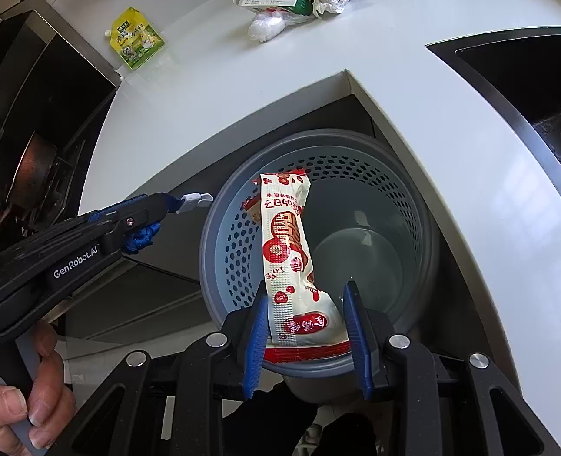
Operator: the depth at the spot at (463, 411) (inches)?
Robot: About 1.9 in
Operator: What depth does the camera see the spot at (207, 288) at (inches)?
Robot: About 11.7 in
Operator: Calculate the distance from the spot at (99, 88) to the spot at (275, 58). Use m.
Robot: About 0.636 m
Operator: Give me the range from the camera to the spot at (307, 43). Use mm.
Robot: About 281 mm
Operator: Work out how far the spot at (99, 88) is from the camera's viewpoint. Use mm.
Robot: About 574 mm
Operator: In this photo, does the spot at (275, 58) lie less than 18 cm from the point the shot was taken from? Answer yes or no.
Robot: No
